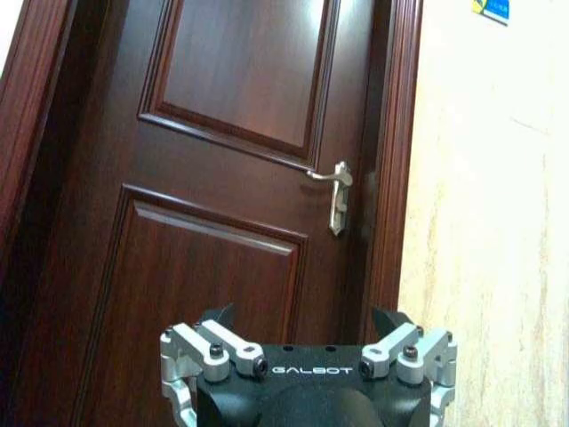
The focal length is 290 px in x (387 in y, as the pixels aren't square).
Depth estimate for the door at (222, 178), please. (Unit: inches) 27.7 inches
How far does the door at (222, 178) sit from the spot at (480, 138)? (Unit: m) 0.671 metres
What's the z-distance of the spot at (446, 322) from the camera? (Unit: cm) 66.3 centimetres
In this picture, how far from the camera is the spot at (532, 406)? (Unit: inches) 27.3 inches
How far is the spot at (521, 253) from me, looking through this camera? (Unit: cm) 73.5 centimetres
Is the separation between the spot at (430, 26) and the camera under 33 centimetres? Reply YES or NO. NO
